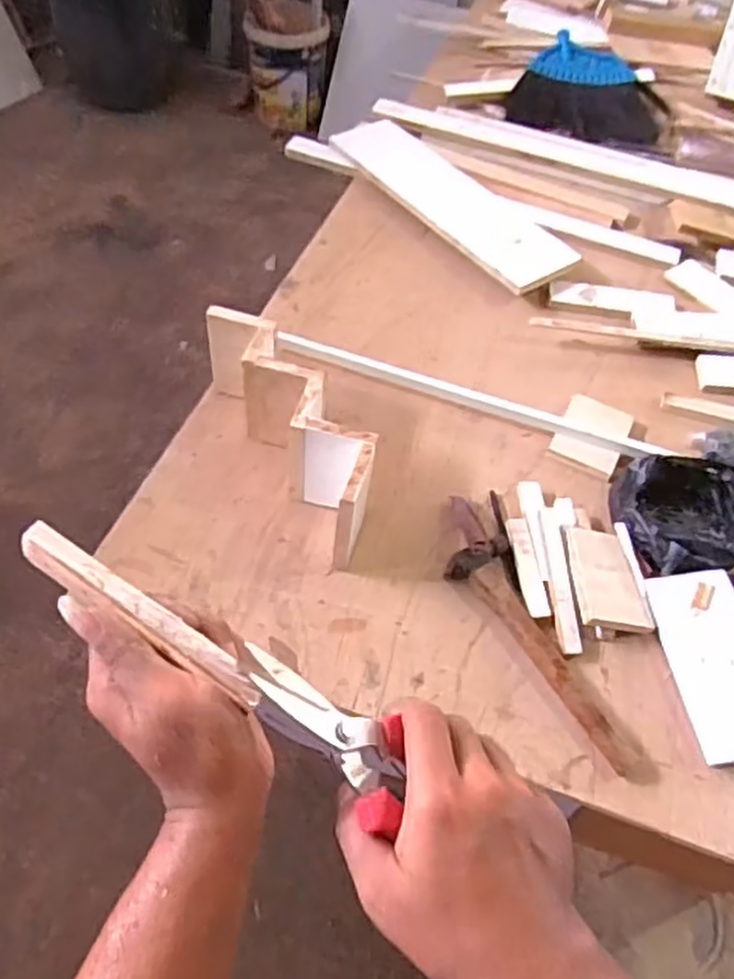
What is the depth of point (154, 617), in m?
0.360
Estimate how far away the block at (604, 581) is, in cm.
88.7
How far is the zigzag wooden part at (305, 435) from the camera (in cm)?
93.4
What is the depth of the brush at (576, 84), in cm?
147.3
